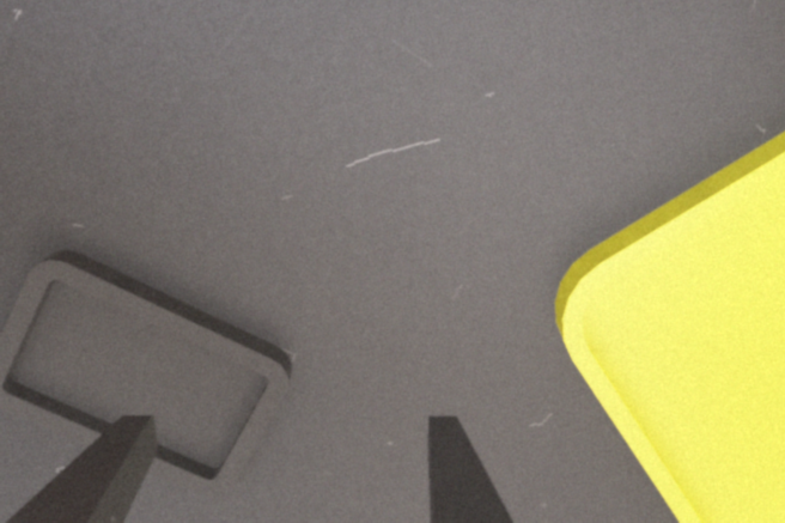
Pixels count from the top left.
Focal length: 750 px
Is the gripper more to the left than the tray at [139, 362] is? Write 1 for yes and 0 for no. 0
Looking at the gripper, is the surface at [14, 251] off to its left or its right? left
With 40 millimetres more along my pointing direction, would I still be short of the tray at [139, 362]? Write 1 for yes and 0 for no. 1
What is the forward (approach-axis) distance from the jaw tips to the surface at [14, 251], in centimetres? 11
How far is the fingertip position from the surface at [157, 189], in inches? 5
